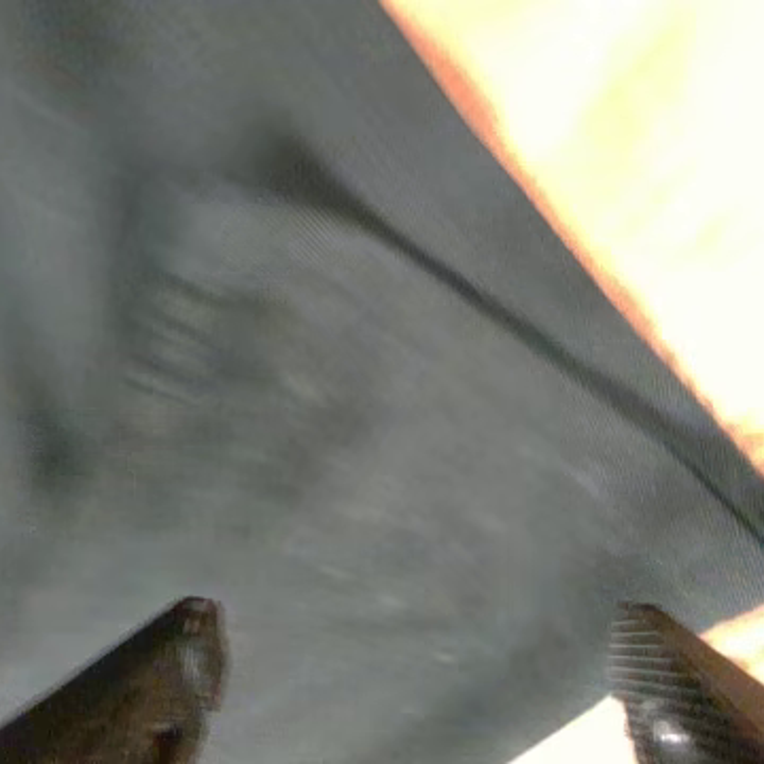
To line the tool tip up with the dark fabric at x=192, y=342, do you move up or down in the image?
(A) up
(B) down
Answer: (A)
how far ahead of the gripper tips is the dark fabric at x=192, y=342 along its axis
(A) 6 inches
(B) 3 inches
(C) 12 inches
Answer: (B)
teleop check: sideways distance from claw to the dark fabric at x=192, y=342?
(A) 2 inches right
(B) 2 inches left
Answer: (B)
